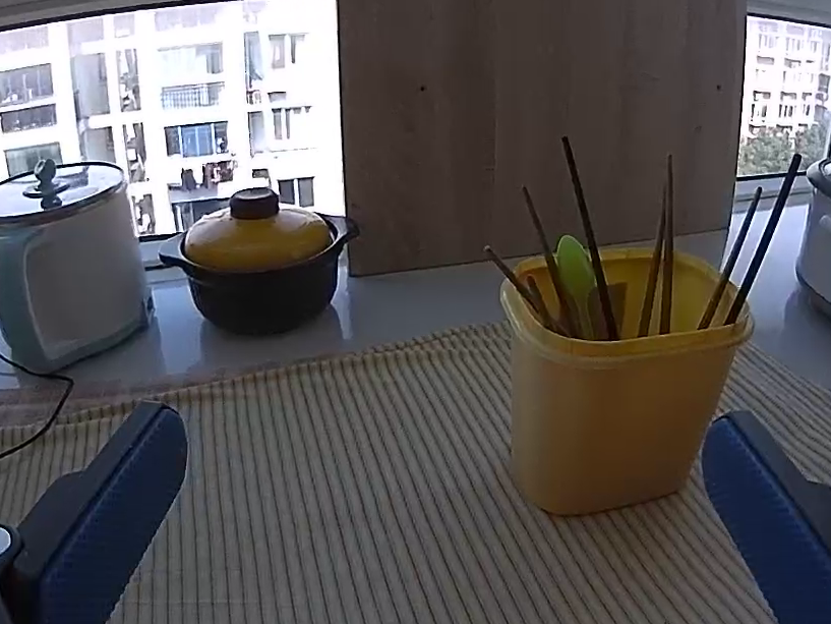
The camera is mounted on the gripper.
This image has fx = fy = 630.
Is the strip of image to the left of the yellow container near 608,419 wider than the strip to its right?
yes
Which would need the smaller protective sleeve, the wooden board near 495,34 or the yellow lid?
the yellow lid
